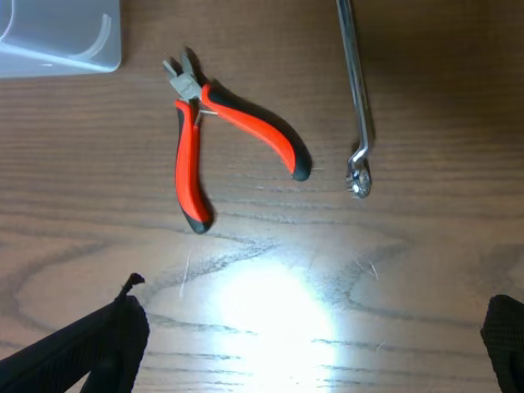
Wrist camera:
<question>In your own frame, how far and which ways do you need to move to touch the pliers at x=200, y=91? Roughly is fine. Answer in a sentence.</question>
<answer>I can touch the pliers at x=200, y=91 with my fingertips by moving 67 millimetres left, 40 millimetres up and 144 millimetres forward.</answer>
